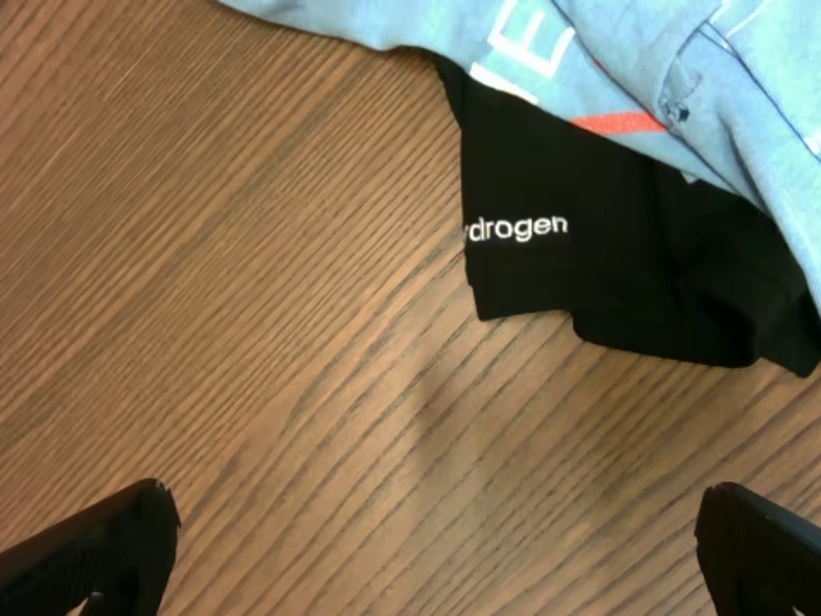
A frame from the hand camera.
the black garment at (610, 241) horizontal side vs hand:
right
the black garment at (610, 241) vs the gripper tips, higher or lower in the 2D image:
higher
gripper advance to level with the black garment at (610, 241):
13.5cm
